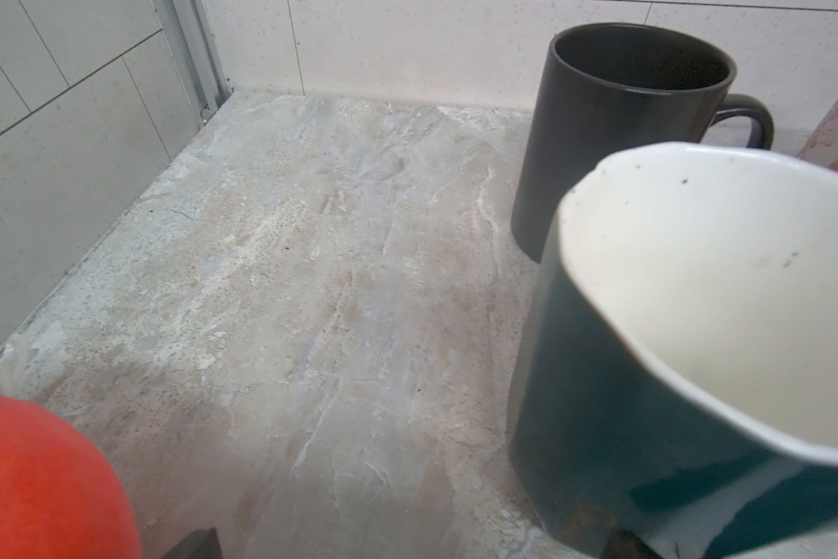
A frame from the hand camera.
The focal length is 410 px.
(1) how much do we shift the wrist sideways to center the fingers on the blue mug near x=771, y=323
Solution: Estimate: 9.8 cm right.
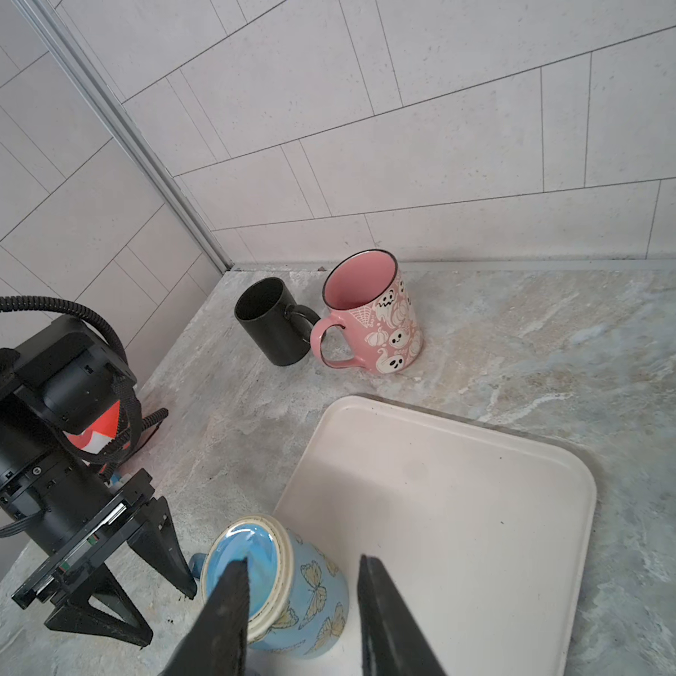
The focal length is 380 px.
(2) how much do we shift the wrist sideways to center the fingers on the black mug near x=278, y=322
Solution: Estimate: 4.1 cm left.
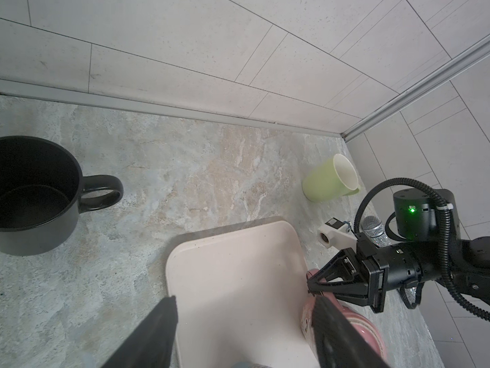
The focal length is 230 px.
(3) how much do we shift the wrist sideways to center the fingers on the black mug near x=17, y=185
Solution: Estimate: 24.7 cm left.
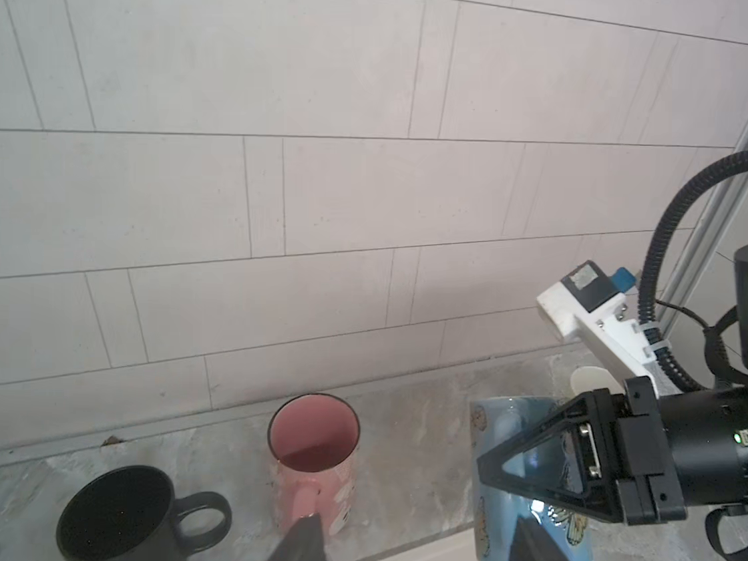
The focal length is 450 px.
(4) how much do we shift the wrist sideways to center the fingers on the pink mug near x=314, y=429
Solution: Estimate: 10.8 cm left.
